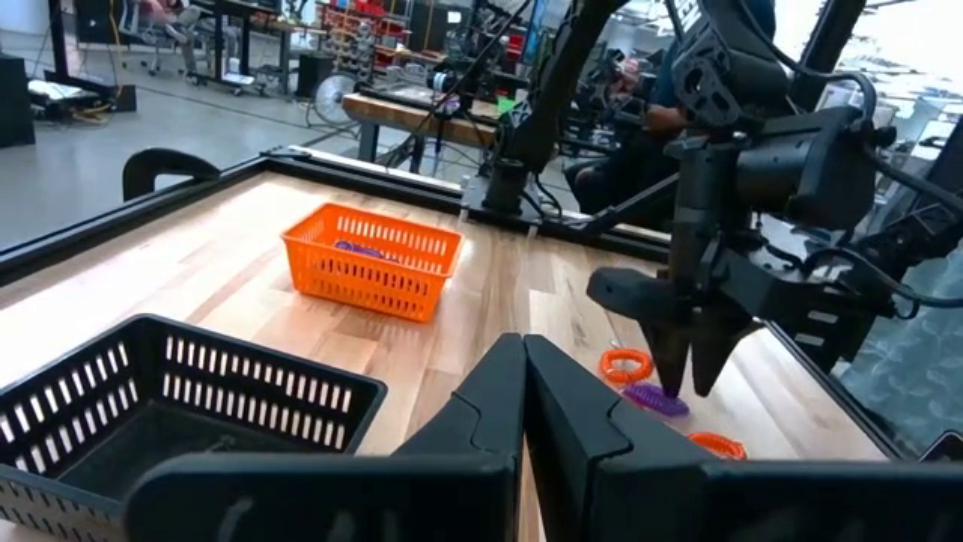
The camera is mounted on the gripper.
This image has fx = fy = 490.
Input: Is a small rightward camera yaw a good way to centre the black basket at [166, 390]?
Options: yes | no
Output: no
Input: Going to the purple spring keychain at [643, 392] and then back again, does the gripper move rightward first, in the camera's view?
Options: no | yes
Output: yes
